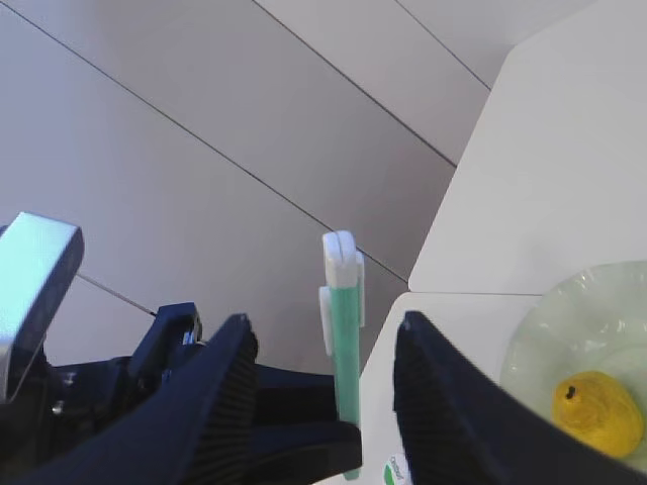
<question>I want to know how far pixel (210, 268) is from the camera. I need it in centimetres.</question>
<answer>119.2</answer>
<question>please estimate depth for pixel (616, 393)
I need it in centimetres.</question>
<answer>43.4</answer>
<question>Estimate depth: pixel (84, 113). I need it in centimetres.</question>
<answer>108.1</answer>
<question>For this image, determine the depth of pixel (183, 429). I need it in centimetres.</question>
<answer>7.1</answer>
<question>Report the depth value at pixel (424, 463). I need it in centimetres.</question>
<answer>9.4</answer>
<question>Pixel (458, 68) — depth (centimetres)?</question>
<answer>122.1</answer>
